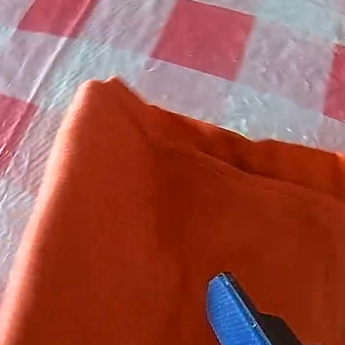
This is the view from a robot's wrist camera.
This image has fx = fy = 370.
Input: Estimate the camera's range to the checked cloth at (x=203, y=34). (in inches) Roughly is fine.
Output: 9 in
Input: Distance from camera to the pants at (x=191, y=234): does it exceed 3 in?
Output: yes
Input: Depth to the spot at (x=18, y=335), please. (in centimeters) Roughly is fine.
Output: 11 cm
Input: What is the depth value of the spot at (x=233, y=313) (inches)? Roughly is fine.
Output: 4 in
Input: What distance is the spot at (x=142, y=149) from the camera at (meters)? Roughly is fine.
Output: 0.18 m
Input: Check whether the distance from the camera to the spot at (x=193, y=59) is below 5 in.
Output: no
